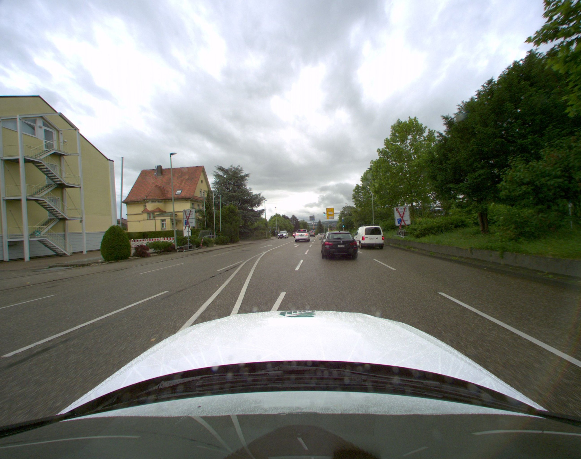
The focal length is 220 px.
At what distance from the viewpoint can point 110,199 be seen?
26705mm

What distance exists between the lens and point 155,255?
17.3 m

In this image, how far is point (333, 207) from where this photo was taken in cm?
5862

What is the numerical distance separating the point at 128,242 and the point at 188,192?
108ft

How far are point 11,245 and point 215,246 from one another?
627 inches

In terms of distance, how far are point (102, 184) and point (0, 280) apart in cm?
2147

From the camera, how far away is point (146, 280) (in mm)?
7563

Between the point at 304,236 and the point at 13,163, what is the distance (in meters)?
27.4

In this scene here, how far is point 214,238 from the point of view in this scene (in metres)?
28.2

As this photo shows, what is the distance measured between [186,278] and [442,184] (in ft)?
41.0

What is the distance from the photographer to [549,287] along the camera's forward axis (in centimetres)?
535

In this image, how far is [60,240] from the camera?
69.7 feet

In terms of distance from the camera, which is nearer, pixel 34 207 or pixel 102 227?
pixel 34 207

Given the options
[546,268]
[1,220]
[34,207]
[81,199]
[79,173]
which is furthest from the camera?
[81,199]

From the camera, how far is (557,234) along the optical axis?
7.16 metres

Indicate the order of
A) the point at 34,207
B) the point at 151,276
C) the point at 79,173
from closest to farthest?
the point at 151,276, the point at 34,207, the point at 79,173

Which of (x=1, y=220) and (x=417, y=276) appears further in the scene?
(x=1, y=220)

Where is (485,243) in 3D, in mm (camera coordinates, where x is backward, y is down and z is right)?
(-8862, 622, 7776)

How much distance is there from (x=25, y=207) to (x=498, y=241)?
3030cm

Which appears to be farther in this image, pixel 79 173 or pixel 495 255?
pixel 79 173

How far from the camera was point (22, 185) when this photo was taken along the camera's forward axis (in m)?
17.2

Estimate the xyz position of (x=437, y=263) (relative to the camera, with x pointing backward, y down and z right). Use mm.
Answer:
(-9410, 1494, 6170)

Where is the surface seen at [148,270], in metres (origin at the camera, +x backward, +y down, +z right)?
(-10.23, 1.96, -6.88)
